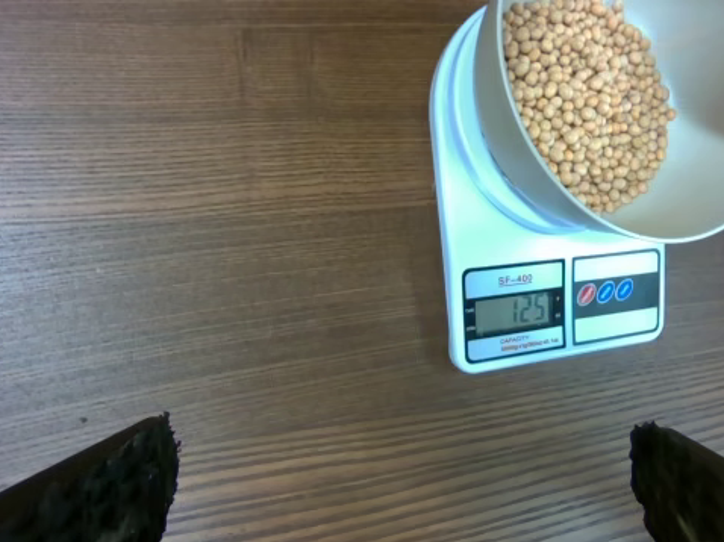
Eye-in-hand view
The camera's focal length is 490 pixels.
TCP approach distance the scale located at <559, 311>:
0.187 m
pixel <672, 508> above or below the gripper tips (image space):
below
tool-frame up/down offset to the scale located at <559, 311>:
down 0.079 m
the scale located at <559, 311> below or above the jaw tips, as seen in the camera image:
above
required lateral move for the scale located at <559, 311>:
right
